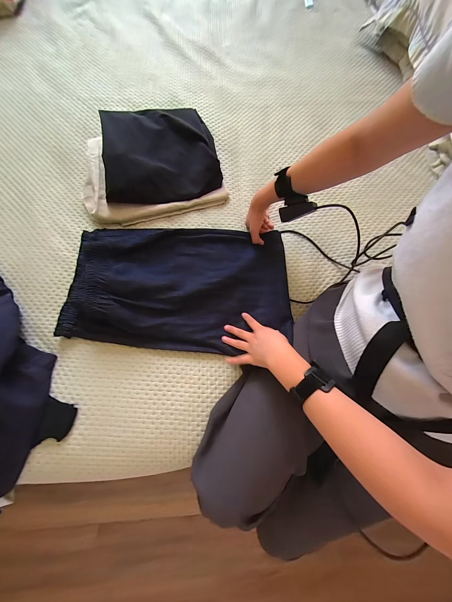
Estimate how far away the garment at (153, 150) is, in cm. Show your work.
Edge pixels: (101, 156), (217, 156)
Real size ≈ 30.0 cm
Size in the image = 217 − 101 = 116 px
Focal length ≈ 220 px
Distance from the camera = focal length × real size ÷ size in the image = 220 × 30.0 ÷ 116 = 56.9 cm
